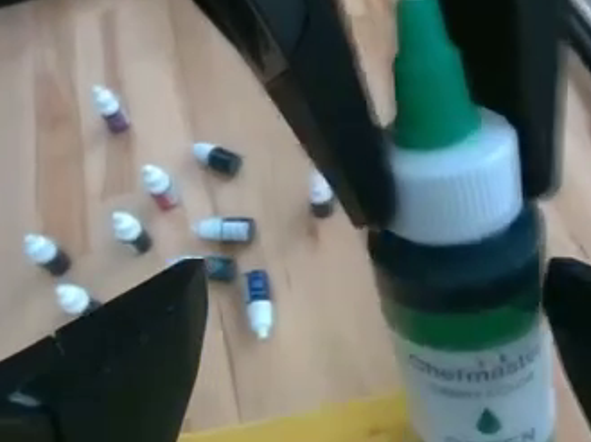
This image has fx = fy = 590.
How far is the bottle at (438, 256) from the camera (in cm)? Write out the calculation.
True span ≈ 3.0 cm
Edge pixels: (371, 261), (540, 249)
Span in the image = √((540 - 371)² + (261 - 249)²) = 169 px
Distance from the camera = focal length × true span / span in the image = 590 × 3.0 / 169 = 10.5 cm
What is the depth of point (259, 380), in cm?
39.9
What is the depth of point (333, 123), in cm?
9.3
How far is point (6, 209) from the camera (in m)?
0.486
